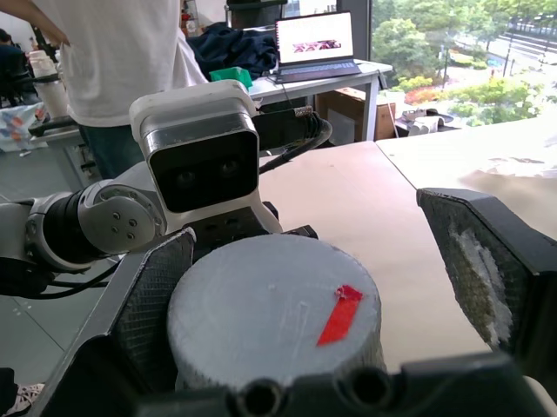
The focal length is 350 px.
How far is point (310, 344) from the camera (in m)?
0.065
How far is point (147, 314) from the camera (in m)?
0.071
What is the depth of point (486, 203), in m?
0.075
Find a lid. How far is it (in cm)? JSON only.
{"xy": [274, 304], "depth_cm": 7.4}
